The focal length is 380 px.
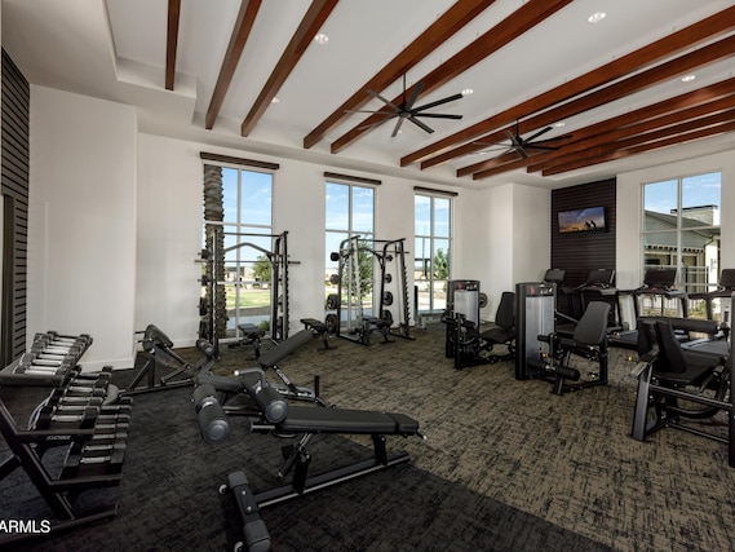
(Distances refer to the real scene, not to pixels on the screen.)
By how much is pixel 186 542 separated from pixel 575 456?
7.95 feet

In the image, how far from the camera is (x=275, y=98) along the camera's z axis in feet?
18.1

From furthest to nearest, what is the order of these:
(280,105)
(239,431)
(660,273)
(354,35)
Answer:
(660,273)
(280,105)
(354,35)
(239,431)

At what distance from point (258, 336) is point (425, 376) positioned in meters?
2.55

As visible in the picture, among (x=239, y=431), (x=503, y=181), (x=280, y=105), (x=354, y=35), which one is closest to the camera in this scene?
(x=239, y=431)

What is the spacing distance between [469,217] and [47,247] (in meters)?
8.42

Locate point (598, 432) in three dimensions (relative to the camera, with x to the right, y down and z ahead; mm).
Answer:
(1843, 1246, 3004)

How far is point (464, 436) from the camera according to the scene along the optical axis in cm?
292

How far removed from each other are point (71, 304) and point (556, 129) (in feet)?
25.0

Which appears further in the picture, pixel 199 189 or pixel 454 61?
pixel 199 189

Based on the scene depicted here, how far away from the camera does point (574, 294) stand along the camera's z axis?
918 cm

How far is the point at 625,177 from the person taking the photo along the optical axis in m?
8.27

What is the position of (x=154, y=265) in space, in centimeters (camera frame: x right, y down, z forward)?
(-339, -16, 605)

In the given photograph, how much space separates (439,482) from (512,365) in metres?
3.28

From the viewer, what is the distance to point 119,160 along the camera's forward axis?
474cm

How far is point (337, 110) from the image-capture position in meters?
5.54

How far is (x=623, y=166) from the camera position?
781 cm

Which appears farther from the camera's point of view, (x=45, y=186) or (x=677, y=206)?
(x=677, y=206)

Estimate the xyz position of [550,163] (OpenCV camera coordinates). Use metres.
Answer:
(3.83, -2.35, 7.89)

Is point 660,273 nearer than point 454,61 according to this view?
No

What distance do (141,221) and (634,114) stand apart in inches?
301

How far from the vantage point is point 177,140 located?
6258 mm

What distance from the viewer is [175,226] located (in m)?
6.21
